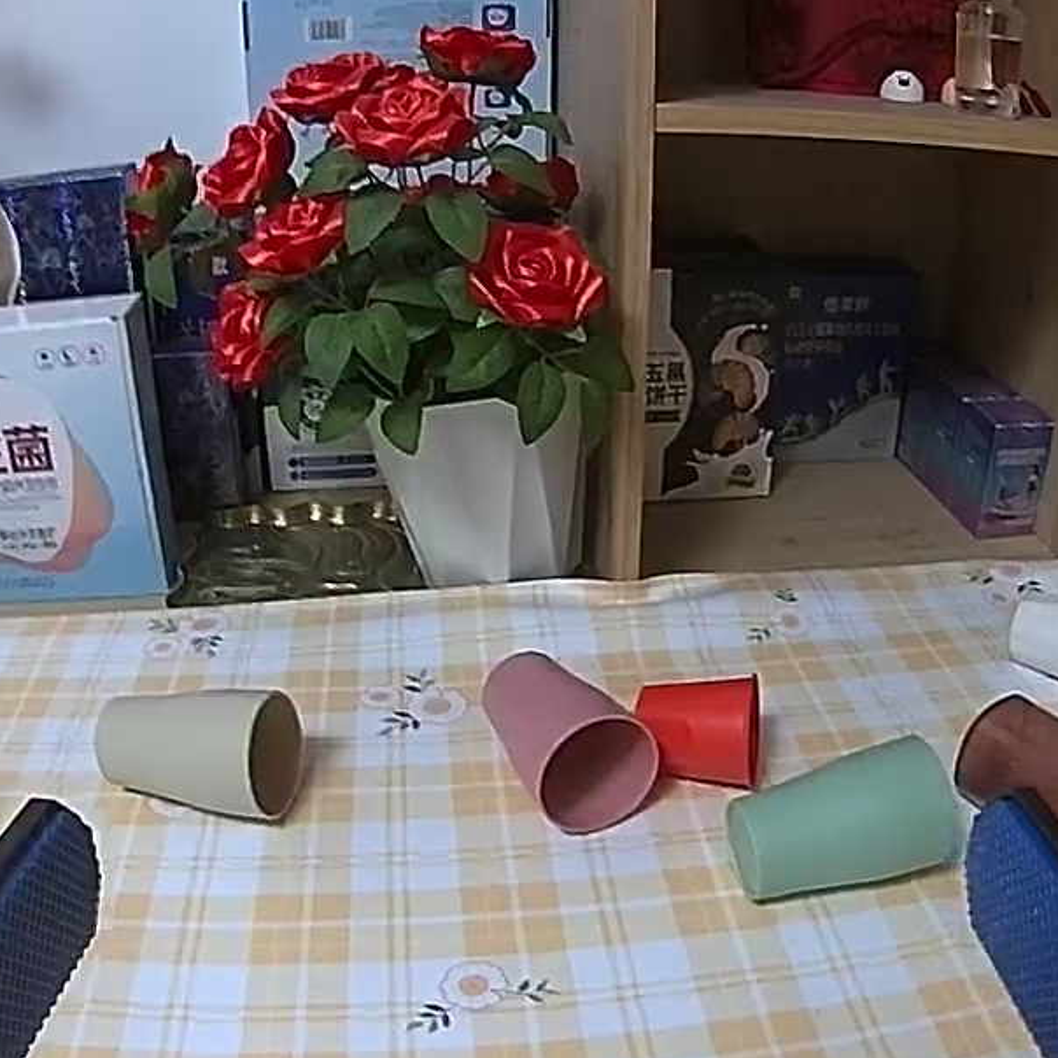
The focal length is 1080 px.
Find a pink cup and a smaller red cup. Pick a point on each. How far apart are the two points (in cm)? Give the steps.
Pink cup: pixel (556, 715), depth ~ 55.8 cm
Smaller red cup: pixel (703, 722), depth ~ 57.7 cm
Difference in the image plane ~ 8.2 cm
Depth difference = 57.7 - 55.8 = 1.9 cm
Distance = sqrt(difference in the image plane**2 + depth difference**2) = sqrt(8.2**2 + 1.9**2) = 8.4 cm
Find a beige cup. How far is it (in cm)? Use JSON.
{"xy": [226, 747], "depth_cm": 53.7}
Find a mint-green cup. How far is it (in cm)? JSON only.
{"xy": [878, 817], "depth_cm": 49.1}
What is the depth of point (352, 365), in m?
0.711
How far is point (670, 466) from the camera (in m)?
0.984
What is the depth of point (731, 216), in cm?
103.2
